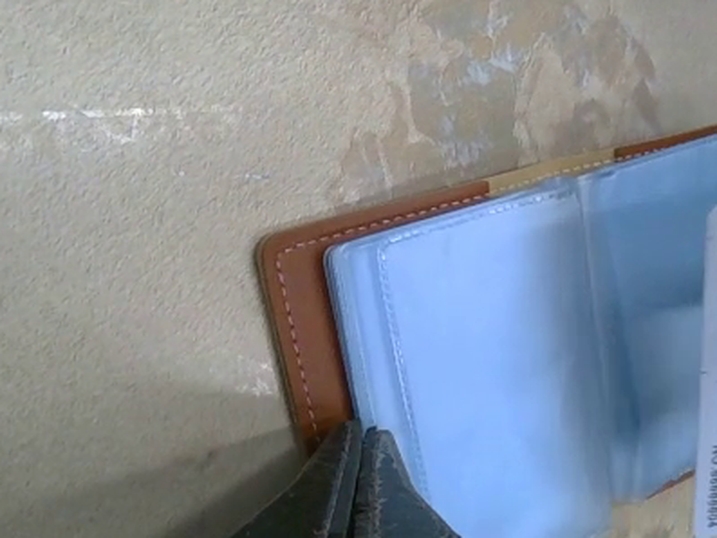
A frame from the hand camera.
The spot at (430, 273) sits 15 centimetres from the camera.
Between the spot at (607, 219) and the spot at (430, 273), the distance is 5 centimetres.
The direct distance between the spot at (26, 49) and the spot at (127, 134) works out to 2 centimetres.
